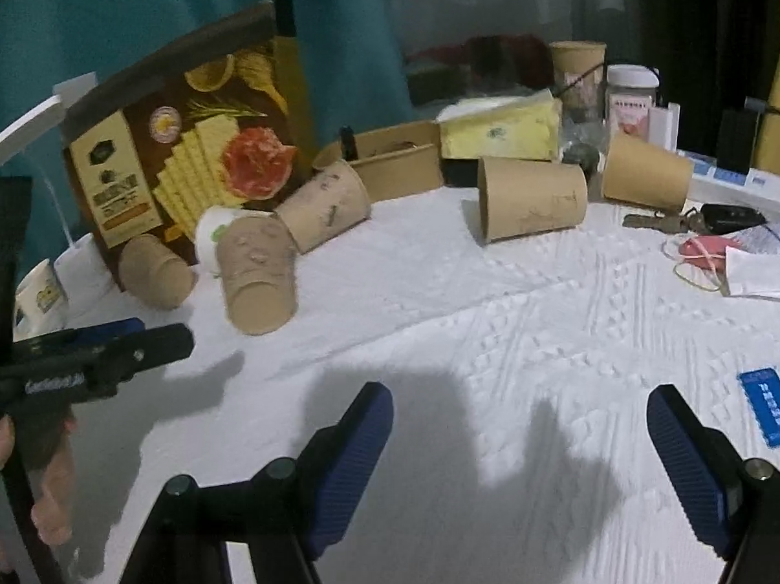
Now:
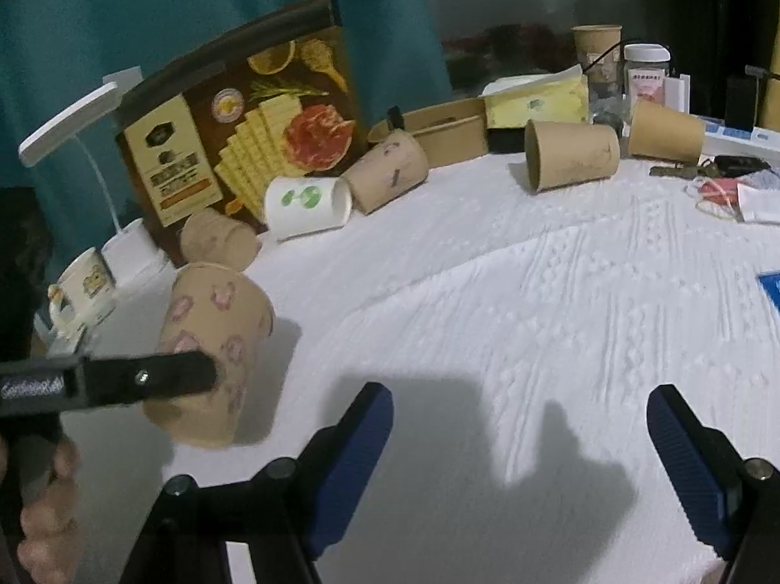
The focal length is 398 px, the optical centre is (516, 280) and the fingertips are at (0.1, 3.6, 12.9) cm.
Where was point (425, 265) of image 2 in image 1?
[349, 330]
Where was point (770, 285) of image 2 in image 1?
[753, 388]
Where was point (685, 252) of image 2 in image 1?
[653, 338]
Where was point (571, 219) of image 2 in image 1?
[521, 282]
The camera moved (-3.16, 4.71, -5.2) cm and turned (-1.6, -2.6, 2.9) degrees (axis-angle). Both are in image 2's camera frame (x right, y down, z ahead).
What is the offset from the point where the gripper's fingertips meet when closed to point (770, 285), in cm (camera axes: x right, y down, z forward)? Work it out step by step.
Match in image 1: (753, 388)
Lens distortion: too large to triangulate
Depth: about 24.6 cm
Right of the camera: about 18.4 cm
Down from the camera: about 0.4 cm
From the fingertips = (right, down, depth) - fingertips = (18.4, 0.4, 24.6) - (0.1, 3.6, 12.9) = (18.3, -3.2, 11.7) cm
Would closing now pinch that exact spot? no
